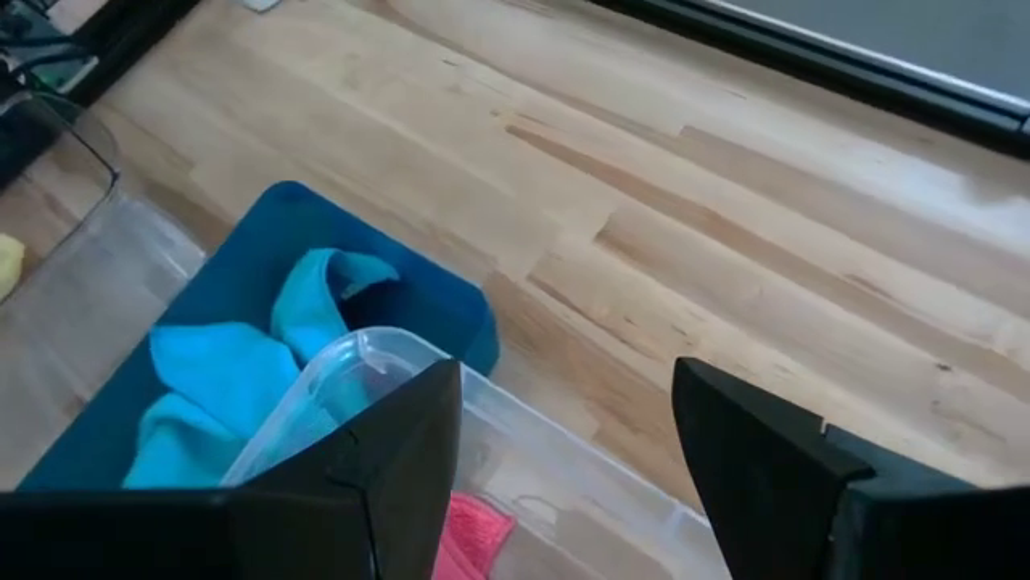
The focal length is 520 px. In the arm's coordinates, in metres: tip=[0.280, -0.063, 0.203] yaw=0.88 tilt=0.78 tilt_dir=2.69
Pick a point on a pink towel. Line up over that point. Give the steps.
Pink towel: pixel (477, 529)
Where the gripper would land: (627, 463)
Offset right in the image ≈ -0.089 m
Offset up in the image ≈ -0.037 m
Image right, in the arm's axes = (cos(yaw), sin(yaw)) = (cos(0.88), sin(0.88)) = (0.637, 0.771)
Image up, in the arm's axes = (-sin(yaw), cos(yaw)) = (-0.771, 0.637)
Move = offset right * image right + offset up * image up = -0.089 * (0.637, 0.771) + (-0.037) * (-0.771, 0.637) = (-0.028, -0.092) m
Target = tip + move = (0.280, -0.063) + (-0.028, -0.092) = (0.252, -0.155) m
Length of the move = sqrt((-0.028)^2 + (-0.092)^2) = 0.096 m
Lined up to begin with (within 0.02 m)? 0.096 >= 0.02, so no
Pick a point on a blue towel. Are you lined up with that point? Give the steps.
Blue towel: pixel (210, 421)
Where the gripper would land: (627, 463)
Offset right in the image ≈ -0.223 m
Offset up in the image ≈ 0.018 m
Image right, in the arm's axes = (cos(yaw), sin(yaw)) = (cos(0.88), sin(0.88)) = (0.637, 0.771)
Image up, in the arm's axes = (-sin(yaw), cos(yaw)) = (-0.771, 0.637)
Move = offset right * image right + offset up * image up = -0.223 * (0.637, 0.771) + 0.018 * (-0.771, 0.637) = (-0.156, -0.160) m
Target = tip + move = (0.280, -0.063) + (-0.156, -0.160) = (0.124, -0.223) m
Length of the move = sqrt((-0.156)^2 + (-0.160)^2) = 0.223 m
Lined up (within 0.02 m)? 0.223 >= 0.02, so no
